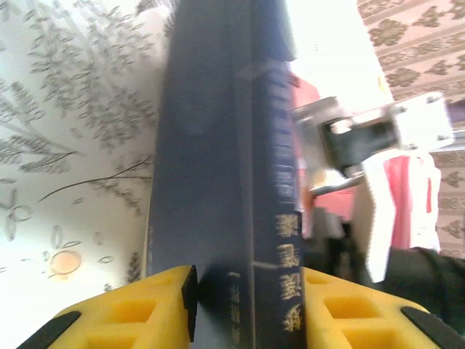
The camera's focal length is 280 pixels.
relative position of the dark blue book @ column 211, row 145 wrt fingertips in gripper coords
(in cm) Answer in JSON. Use signs: + is left and up and forward.
=> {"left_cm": 1.0, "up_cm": 3.9, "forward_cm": 2.0}
